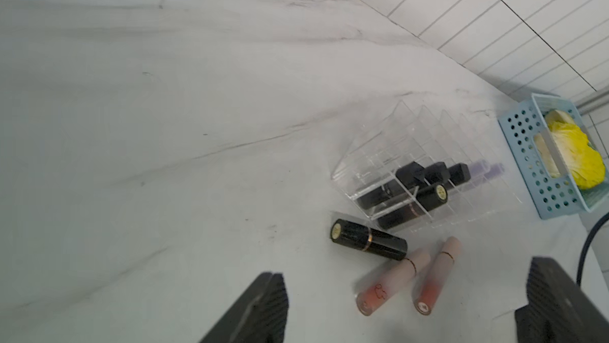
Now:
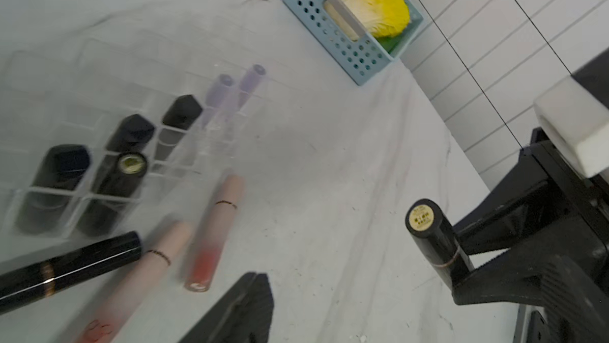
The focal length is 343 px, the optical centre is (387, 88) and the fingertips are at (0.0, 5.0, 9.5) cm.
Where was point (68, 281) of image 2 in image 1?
[374, 248]
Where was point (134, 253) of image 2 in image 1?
[402, 254]
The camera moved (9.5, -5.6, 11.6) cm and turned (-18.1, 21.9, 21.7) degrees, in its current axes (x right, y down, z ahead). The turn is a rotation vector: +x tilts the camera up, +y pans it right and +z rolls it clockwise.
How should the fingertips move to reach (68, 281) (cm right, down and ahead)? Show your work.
Match in image 1: (374, 248)
Lens distortion: small
Corrected for the turn = (374, 248) rotated by (18.1, -21.9, -21.7) degrees = (285, 154)
Shift in x = 285 − 68 = 217 px
Pixels from centre = 285 − 387 = -102 px
Depth = (focal length × move right − pixels from centre × move ahead) / shift = (343 × 9.5 − (-102) × 11.6) / 217 = (3258.5 − (-1183.2)) / 217 = 4441.7 / 217 = 20.5 cm
Right of the camera ≈ -19.2 cm
Down from the camera ≈ 10.8 cm
Offset = (right, down, depth) − fingertips = (-19.2, 10.8, 20.5) − (0.0, 5.0, 9.5) = (-19.2, 5.8, 11.0) cm
Between the fingers? no
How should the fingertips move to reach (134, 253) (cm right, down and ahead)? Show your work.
Match in image 1: (402, 254)
Lens distortion: small
Corrected for the turn = (402, 254) rotated by (18.1, -21.9, -21.7) degrees = (312, 147)
Shift in x = 312 − 134 = 178 px
Pixels from centre = 312 − 387 = -75 px
Depth = (focal length × move right − pixels from centre × move ahead) / shift = (343 × 9.5 − (-75) × 11.6) / 178 = (3258.5 − (-870)) / 178 = 4128.5 / 178 = 23.2 cm
Right of the camera ≈ -17.2 cm
Down from the camera ≈ 10.5 cm
Offset = (right, down, depth) − fingertips = (-17.2, 10.5, 23.2) − (0.0, 5.0, 9.5) = (-17.2, 5.5, 13.7) cm
Between the fingers? no
